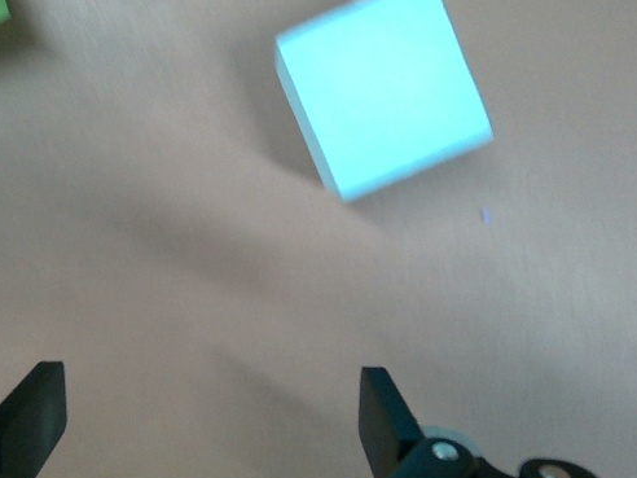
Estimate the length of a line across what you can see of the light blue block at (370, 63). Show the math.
Actual span ≈ 6.4 cm
Edges: (346, 5), (416, 171)
Apparent span = √((416 - 346)² + (171 - 5)²) = 180 px
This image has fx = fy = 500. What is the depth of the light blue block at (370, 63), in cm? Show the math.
Distance = focal length · actual span / apparent span = 500 · 6.4 / 180 = 17.8 cm
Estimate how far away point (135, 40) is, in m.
0.239
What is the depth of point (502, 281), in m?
0.240
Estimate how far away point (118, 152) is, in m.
0.244
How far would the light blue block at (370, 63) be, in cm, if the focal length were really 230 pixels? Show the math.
Distance = focal length · actual span / apparent span = 230 · 6.4 / 180 = 8.2 cm
